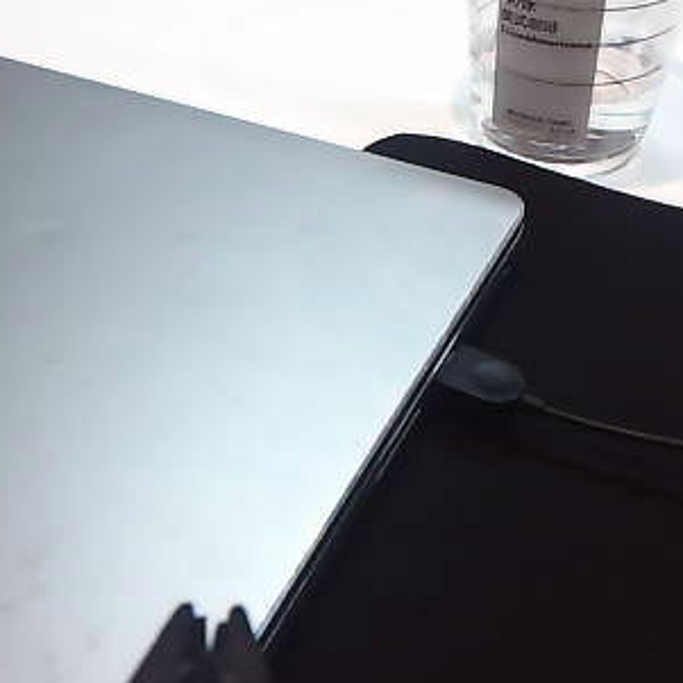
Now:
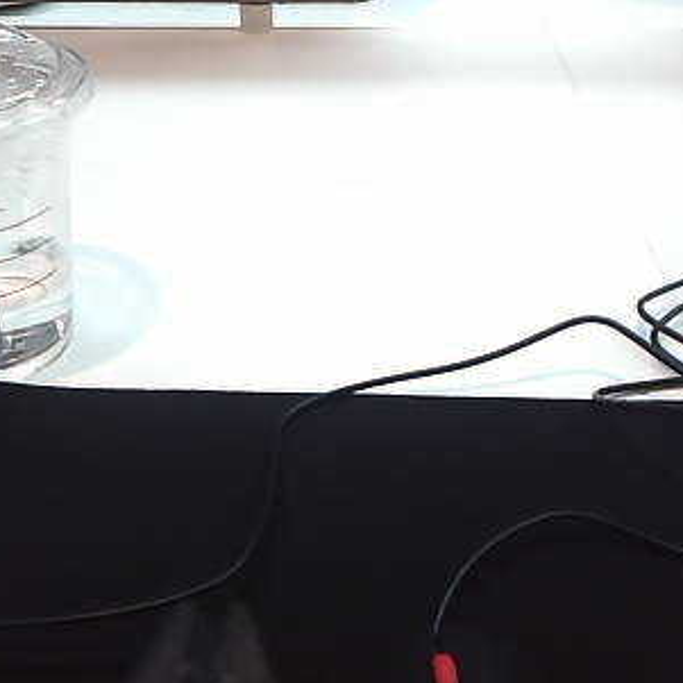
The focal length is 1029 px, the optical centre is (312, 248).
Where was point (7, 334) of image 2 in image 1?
[590, 128]
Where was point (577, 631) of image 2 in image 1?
out of view
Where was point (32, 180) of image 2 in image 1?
out of view
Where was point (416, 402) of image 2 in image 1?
out of view
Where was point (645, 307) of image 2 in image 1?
out of view
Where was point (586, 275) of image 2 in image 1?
out of view
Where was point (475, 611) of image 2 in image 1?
out of view
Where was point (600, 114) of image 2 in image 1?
out of view
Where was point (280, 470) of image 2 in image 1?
out of view
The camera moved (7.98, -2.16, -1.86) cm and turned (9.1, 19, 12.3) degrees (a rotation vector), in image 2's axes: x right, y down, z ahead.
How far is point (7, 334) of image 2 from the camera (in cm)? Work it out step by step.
In image 1: (590, 128)
Lens distortion: small
Corrected for the turn = (590, 128) rotated by (-9.1, -19, -12.3) degrees = (230, 275)
Parallax in x = 230 - 7 = 223 px
Pixels from centre = 230 - 312 = -82 px
Depth = (focal length × move right - pixels from centre × move ahead) / parallax = (1029 × 7.98 - (-82) × (-1.86)) / 223 = (8211.42 - 152.52) / 223 = 8058.9 / 223 = 36.1 cm
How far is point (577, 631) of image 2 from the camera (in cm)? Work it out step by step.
In image 1: out of view, so can't triangulate
Estimated depth ≈ 26.8 cm
